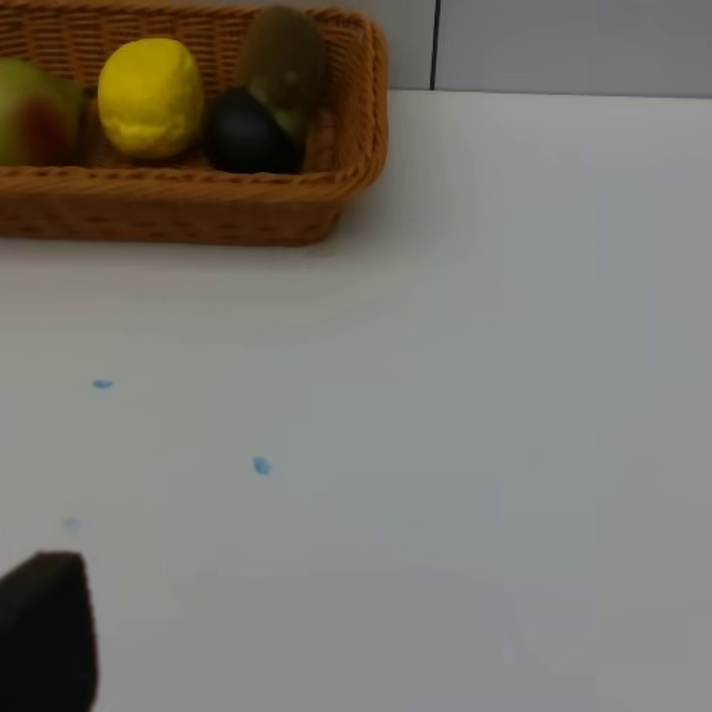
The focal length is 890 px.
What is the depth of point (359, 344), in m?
0.495
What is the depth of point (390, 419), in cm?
46.2
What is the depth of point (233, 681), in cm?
37.0
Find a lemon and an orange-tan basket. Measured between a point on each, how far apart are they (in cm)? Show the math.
Lemon: at (150, 100), depth ≈ 53.7 cm
Orange-tan basket: at (107, 196), depth ≈ 48.4 cm
Offset across the image ≈ 6.8 cm
Depth offset = 53.7 − 48.4 = 5.3 cm
Total distance = √(offset across the image² + depth offset²) = √(6.8² + 5.3²) = 8.6 cm
